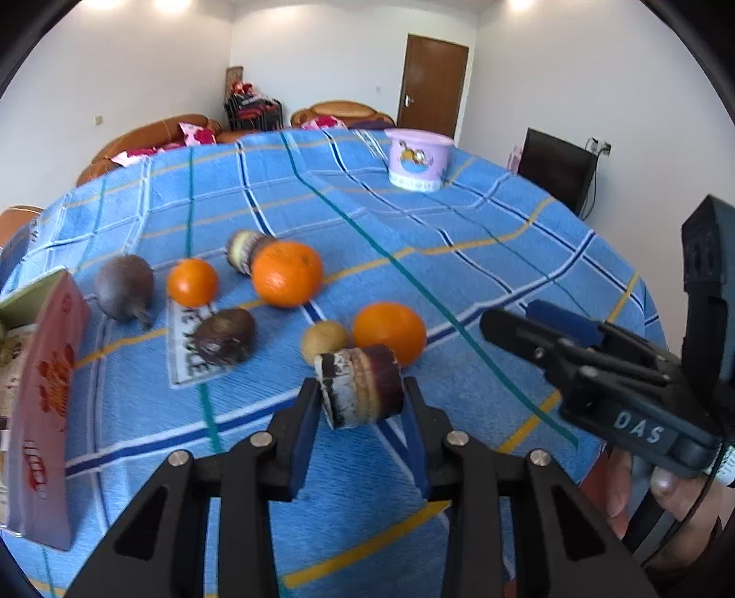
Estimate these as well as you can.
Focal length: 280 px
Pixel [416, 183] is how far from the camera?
37.3 cm
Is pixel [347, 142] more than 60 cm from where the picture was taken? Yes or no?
No
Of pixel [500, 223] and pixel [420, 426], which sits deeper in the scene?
Pixel [500, 223]
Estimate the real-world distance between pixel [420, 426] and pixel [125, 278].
19.1 cm
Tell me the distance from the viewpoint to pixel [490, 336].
13.2 cm
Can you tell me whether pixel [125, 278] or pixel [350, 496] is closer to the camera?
Pixel [350, 496]
